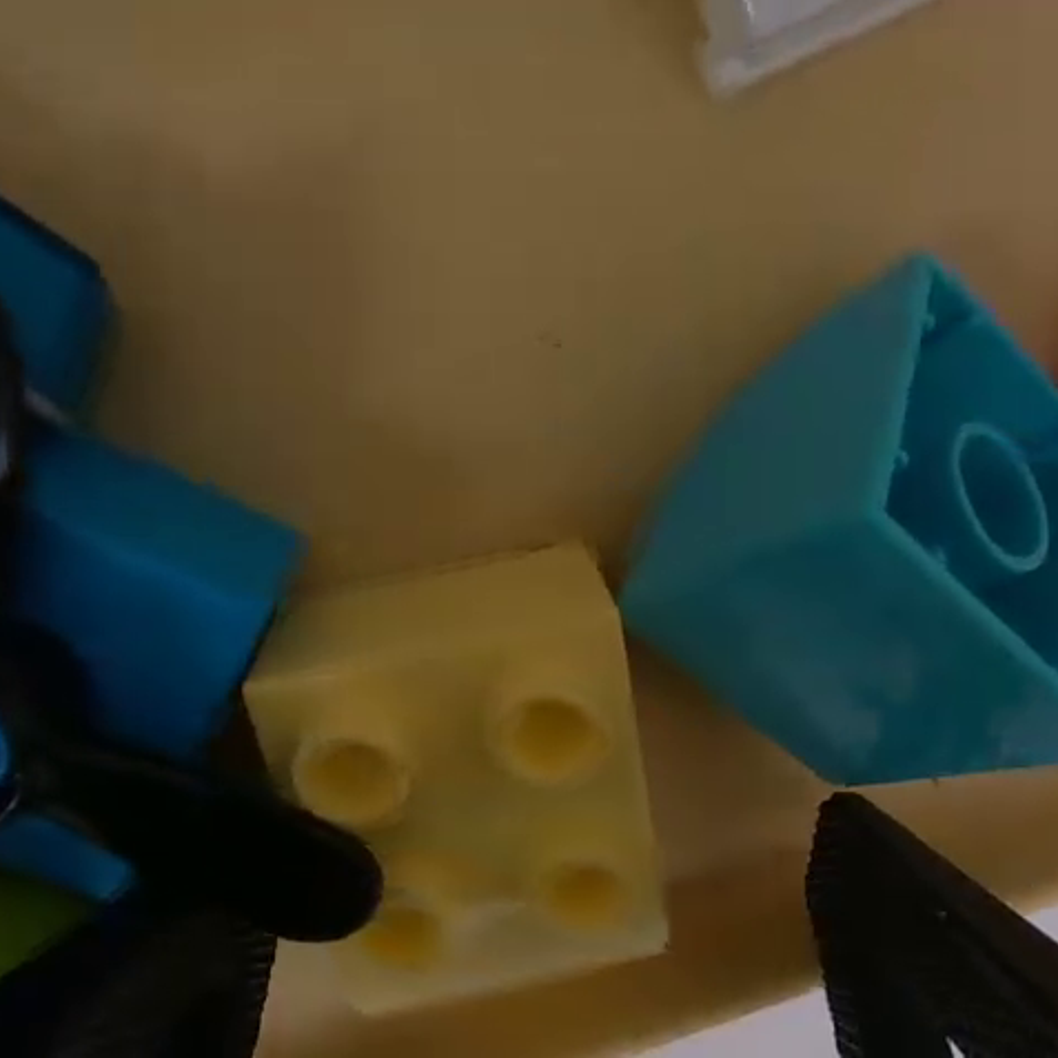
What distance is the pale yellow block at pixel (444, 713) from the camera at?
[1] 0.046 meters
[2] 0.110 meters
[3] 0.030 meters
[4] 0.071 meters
[4]

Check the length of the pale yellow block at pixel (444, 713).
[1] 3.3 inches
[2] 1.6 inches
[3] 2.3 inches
[2]

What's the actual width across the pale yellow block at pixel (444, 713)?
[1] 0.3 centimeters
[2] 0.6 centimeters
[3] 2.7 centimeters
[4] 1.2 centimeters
[3]

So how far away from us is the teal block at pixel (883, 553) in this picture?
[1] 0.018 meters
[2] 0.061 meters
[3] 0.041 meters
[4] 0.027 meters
[2]

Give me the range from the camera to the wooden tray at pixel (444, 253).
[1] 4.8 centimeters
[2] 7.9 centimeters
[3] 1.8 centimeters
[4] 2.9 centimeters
[2]

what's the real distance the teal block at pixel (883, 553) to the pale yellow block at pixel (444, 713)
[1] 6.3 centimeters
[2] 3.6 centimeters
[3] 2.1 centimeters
[2]

